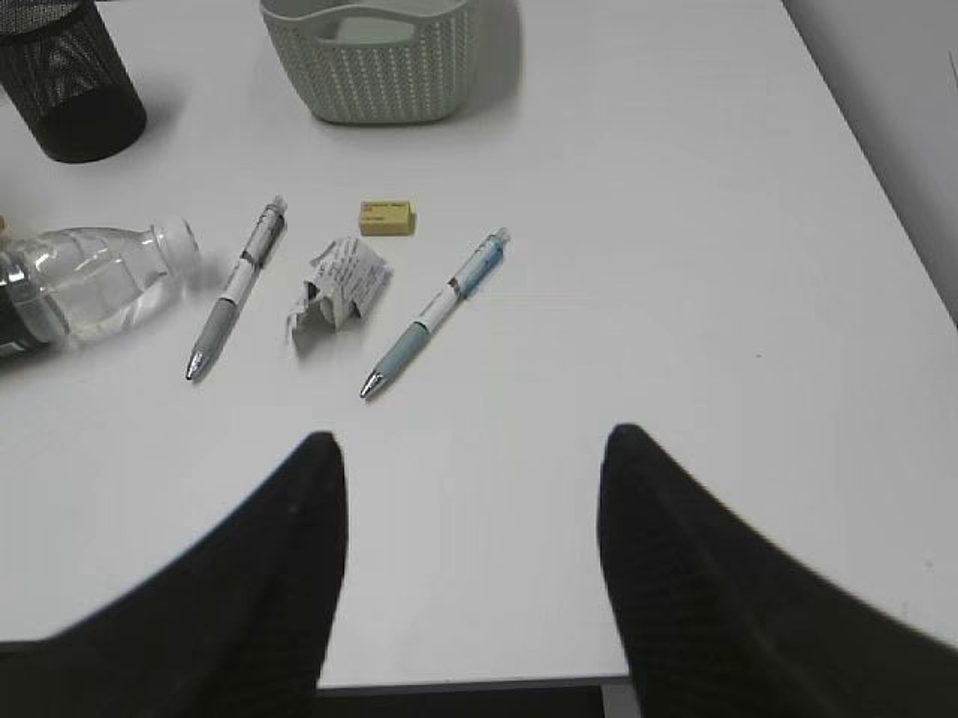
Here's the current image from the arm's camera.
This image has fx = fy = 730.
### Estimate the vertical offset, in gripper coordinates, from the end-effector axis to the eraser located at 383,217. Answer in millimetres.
54 mm down.

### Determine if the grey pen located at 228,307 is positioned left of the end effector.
Yes.

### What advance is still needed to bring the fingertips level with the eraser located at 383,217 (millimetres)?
357 mm.

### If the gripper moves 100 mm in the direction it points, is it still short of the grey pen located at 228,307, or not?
Yes.

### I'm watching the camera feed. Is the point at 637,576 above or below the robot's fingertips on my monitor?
Below.

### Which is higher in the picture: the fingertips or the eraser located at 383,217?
The eraser located at 383,217.

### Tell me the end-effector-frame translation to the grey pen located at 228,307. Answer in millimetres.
138 mm left, 92 mm down and 301 mm forward.

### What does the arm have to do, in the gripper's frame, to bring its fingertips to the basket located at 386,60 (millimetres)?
49 mm left, 35 mm up and 414 mm forward.

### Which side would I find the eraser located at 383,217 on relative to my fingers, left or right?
Left.

